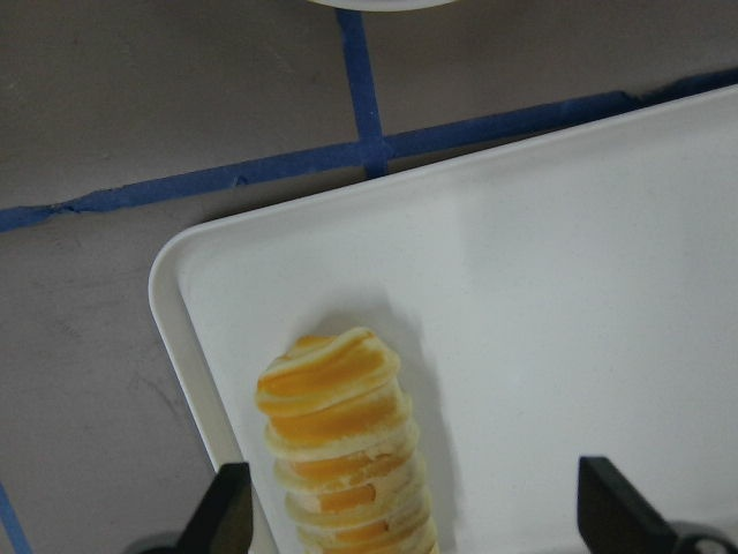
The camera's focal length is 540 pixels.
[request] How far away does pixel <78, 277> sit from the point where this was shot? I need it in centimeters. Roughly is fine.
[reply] About 25 cm from the camera.
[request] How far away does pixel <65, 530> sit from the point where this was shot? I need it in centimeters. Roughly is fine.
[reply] About 30 cm from the camera.
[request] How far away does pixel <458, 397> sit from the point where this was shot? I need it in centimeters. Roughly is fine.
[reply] About 26 cm from the camera.
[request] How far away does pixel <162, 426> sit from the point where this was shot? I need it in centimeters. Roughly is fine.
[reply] About 28 cm from the camera.
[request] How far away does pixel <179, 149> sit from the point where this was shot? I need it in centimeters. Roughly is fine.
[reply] About 23 cm from the camera.
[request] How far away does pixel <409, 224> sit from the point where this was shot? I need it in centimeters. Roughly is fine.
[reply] About 24 cm from the camera.
